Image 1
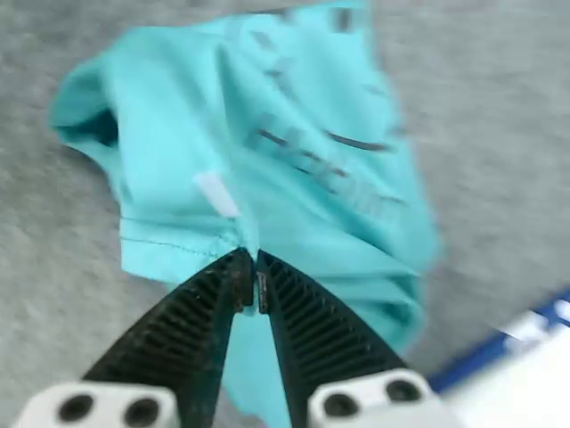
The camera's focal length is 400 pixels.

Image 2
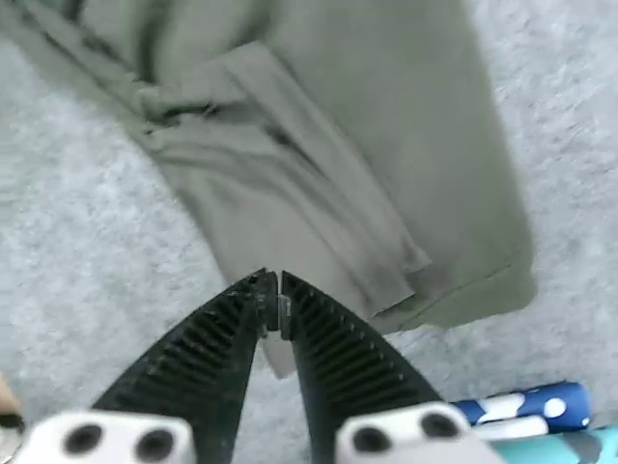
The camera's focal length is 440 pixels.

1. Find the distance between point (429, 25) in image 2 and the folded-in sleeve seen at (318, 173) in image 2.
Roughly 0.071 m
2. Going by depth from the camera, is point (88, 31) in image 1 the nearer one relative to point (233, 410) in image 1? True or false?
True
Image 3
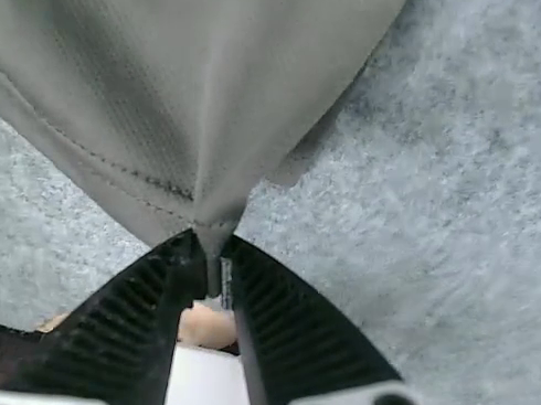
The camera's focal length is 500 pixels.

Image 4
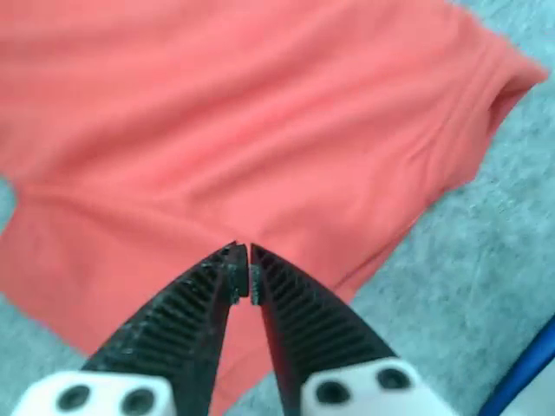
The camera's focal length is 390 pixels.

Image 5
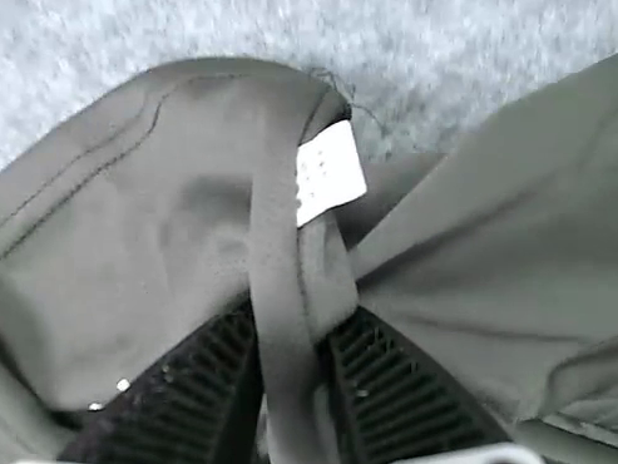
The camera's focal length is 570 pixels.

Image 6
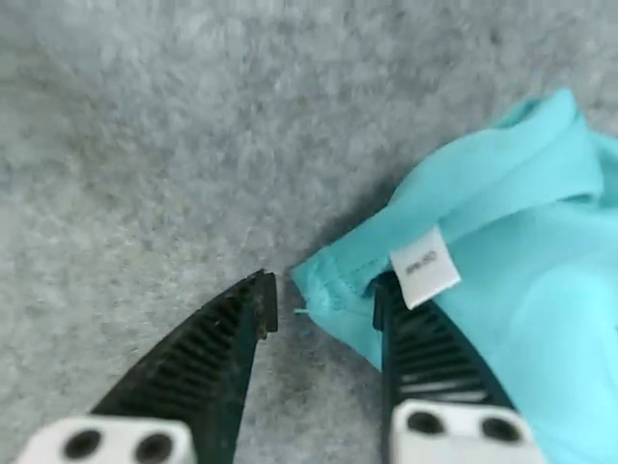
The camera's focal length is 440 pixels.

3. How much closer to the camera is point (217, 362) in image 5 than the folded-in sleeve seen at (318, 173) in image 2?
0.086 m
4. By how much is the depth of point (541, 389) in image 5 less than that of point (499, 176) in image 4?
0.024 m
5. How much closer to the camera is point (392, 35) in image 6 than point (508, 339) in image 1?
0.116 m
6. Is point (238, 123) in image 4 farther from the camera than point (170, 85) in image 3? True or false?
True
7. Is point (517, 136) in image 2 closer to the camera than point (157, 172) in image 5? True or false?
False
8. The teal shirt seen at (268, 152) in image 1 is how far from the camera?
Roughly 0.176 m
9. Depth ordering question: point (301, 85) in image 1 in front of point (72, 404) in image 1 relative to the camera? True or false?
False
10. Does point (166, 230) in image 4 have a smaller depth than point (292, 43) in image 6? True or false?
False
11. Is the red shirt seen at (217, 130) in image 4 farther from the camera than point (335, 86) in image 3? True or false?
True
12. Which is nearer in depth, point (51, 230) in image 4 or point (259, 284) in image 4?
Point (259, 284) in image 4
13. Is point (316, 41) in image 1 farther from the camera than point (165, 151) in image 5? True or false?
True
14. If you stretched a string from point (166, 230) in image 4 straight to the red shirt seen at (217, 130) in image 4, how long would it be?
Roughly 0.050 m
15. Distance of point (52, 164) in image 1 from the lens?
Roughly 0.180 m
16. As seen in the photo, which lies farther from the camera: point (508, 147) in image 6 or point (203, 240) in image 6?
Point (203, 240) in image 6
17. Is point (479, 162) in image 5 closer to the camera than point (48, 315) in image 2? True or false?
True
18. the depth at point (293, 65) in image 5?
Roughly 0.163 m
